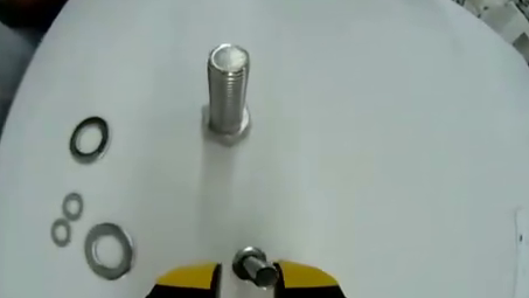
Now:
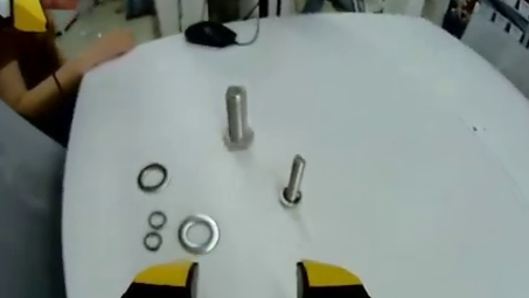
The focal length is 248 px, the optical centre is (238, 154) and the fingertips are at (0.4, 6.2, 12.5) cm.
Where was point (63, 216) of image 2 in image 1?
out of view
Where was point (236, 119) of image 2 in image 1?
[223, 104]
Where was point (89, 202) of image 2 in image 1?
[22, 143]
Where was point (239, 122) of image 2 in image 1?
[228, 109]
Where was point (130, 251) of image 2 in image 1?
[35, 237]
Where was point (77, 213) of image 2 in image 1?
[10, 153]
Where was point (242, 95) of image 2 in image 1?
[240, 74]
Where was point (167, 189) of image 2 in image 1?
[100, 162]
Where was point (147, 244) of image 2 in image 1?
[56, 235]
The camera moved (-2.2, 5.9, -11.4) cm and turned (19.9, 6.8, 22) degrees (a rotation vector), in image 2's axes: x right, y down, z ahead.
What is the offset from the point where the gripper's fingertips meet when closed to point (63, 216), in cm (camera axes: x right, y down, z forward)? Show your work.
Match in image 1: out of view, so can't triangulate
Estimated depth ≈ 21.4 cm
Right of the camera ≈ -19.0 cm
Down from the camera ≈ 6.8 cm
From the fingertips = (right, down, depth) - fingertips = (-19.0, 6.8, 21.4) - (0.4, 6.2, 12.5) = (-19.4, 0.6, 8.9) cm
Between the fingers? no
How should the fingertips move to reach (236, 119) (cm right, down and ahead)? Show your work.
Match in image 1: (223, 104)
Lens distortion: small
Without the rotation = (223, 104) rotated by (-19.9, -6.8, -22) degrees = (192, 204)
Disparity in y = 204 - 119 = 85 px
Pixels from centre = 204 - 154 = 50 px
Depth = (focal length × move down - pixels from centre × move ahead) / disparity = (248 × 5.9 - 50 × (-11.4)) / 85 = (1463.2 - (-570)) / 85 = 2033.2 / 85 = 23.9 cm
Right of the camera = (x - centre x) × depth / focal length = (236 - 238) × 23.9 / 248 = -0.2 cm
Down from the camera = (y - centre y) × depth / focal length = (119 - 154) × 23.9 / 248 = -3.4 cm
From the fingertips = (right, down, depth) - fingertips = (-0.2, -3.4, 23.9) - (0.4, 6.2, 12.5) = (-0.6, -9.6, 11.4) cm
Between the fingers? no
